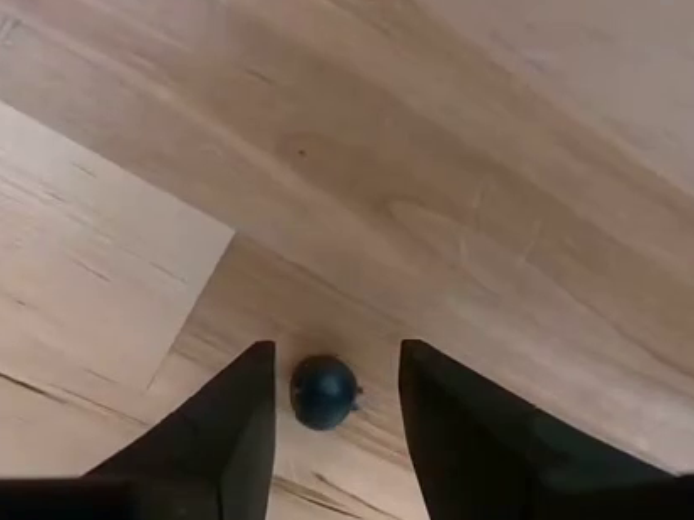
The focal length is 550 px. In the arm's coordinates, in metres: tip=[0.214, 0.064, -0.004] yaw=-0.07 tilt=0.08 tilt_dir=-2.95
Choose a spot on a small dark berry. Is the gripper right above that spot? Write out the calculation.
Small dark berry: pixel (325, 394)
Spot straight below the gripper: (344, 337)
Offset right in the image ≈ -0.003 m
Offset up in the image ≈ -0.010 m
Image right, in the arm's axes = (cos(yaw), sin(yaw)) = (cos(-0.07), sin(-0.07)) = (0.998, -0.070)
Image up, in the arm's axes = (-sin(yaw), cos(yaw)) = (0.070, 0.998)
Move = offset right × image right + offset up × image up = -0.003 × (0.998, -0.070) + (-0.010) × (0.070, 0.998) = (-0.004, -0.010) m
Target = tip + move = (0.214, 0.064) + (-0.004, -0.010) = (0.210, 0.054) m
Length of the move = √((-0.004)² + (-0.010)²) = 0.011 m
Lined up (within 0.02 m)? 0.011 < 0.02, so yes
